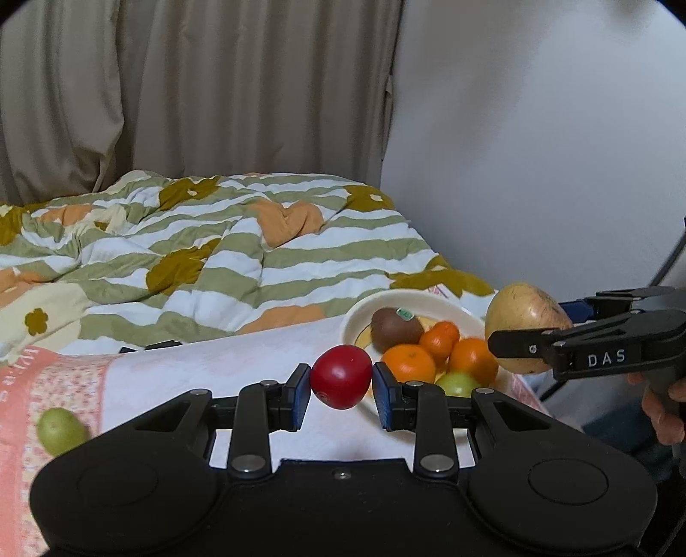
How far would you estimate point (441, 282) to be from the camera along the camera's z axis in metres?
0.631

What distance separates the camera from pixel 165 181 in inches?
39.66

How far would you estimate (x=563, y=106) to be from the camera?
53.0 centimetres

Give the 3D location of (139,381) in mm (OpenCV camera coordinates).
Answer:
(-212, 86, 277)

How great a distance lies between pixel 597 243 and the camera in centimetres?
55.3

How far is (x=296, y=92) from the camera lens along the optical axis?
1.102m

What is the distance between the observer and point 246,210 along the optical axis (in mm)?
869

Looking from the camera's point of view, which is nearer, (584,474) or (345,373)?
(584,474)

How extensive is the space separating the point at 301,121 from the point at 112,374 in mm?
1253

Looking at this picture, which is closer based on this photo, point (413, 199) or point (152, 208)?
point (152, 208)

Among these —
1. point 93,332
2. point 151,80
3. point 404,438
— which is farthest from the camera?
point 151,80

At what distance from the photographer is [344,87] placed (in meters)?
1.151

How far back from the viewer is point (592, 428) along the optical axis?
1.430 ft

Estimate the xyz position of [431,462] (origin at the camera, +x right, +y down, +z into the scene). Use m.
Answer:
(0.020, 0.036, 0.063)

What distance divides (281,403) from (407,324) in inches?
9.75

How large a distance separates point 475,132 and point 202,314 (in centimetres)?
89.3

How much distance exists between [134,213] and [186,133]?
1.564 feet

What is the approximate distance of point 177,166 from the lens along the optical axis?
3.756ft

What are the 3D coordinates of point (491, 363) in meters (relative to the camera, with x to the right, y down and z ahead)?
(0.156, 0.068, 0.307)

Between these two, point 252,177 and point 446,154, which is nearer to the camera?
point 446,154

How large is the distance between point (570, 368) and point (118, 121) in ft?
4.305

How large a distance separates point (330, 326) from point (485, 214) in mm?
713

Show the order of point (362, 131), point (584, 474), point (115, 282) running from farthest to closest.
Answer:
point (362, 131)
point (115, 282)
point (584, 474)
